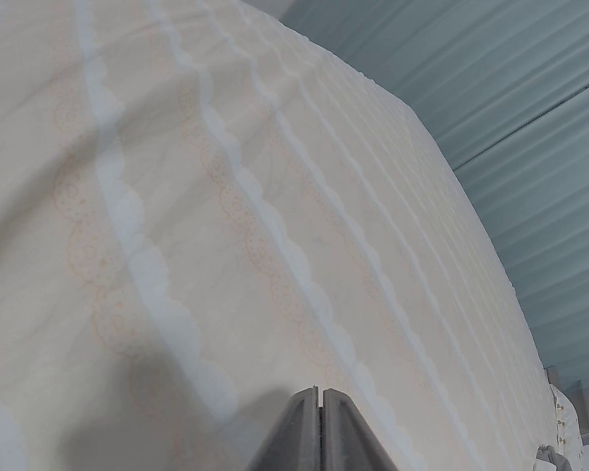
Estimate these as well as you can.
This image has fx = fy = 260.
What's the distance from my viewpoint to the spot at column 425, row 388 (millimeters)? 179 mm.
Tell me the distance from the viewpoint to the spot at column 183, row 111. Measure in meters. 0.159 m.
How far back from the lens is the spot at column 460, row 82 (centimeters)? 110.7 cm.
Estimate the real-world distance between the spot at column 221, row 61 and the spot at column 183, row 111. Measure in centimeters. 10.4 cm.
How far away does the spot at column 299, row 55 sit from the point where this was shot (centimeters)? 38.2 cm.
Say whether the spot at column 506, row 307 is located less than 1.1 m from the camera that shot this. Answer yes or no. Yes.
